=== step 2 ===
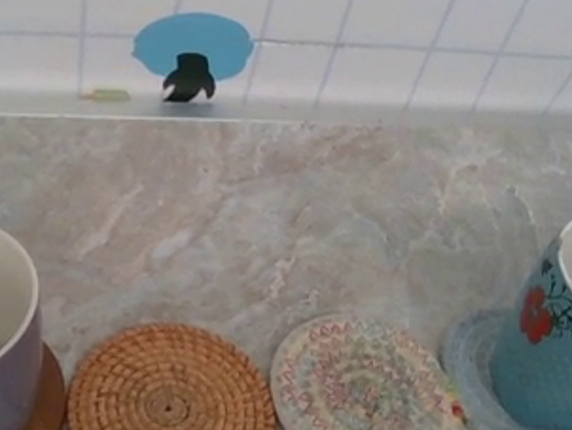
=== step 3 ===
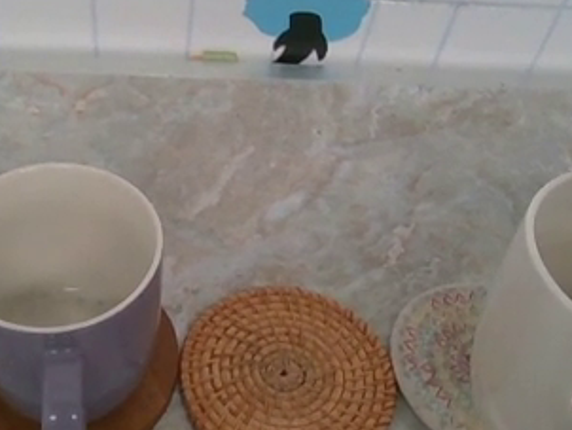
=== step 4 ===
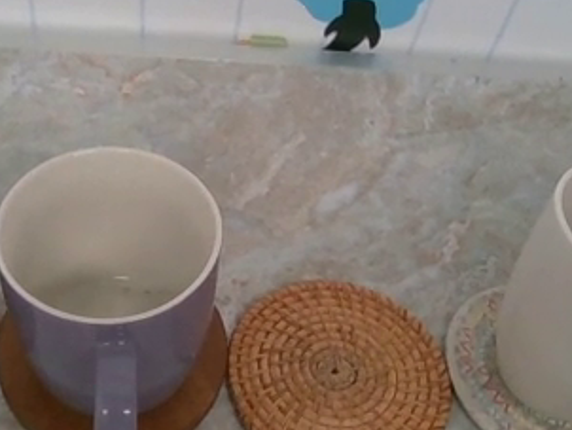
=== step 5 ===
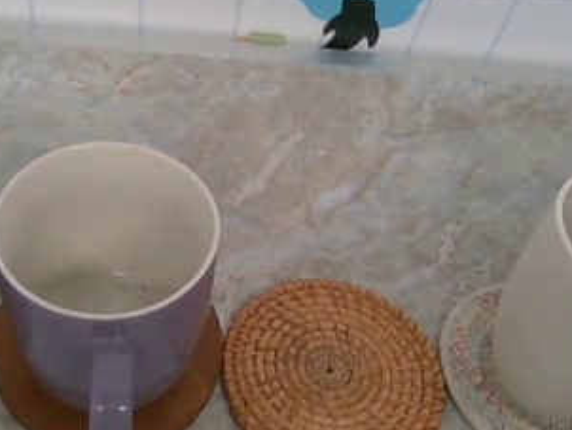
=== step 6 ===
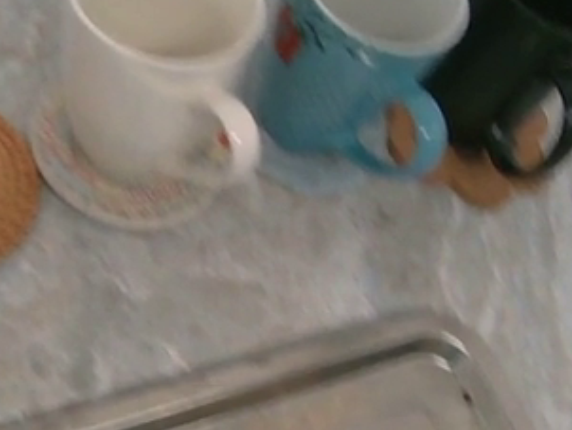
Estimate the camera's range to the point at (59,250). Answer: 34.7 cm or so.
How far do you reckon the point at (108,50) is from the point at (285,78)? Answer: Somewhere around 11.0 cm.
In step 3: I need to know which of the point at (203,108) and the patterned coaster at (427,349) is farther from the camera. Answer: The farther one is the point at (203,108).
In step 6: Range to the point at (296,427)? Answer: 34.2 cm, roughly.
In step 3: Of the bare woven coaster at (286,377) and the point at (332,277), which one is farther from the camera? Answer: It's the point at (332,277).
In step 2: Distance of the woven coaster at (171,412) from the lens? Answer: 37.2 cm or so.
